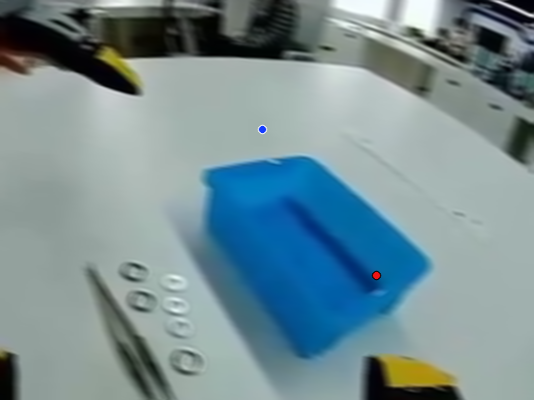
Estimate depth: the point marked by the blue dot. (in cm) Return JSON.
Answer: {"value_cm": 51.1}
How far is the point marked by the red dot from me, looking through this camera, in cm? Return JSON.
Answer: {"value_cm": 29.2}
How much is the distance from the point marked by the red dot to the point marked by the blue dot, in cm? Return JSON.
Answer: {"value_cm": 29.4}
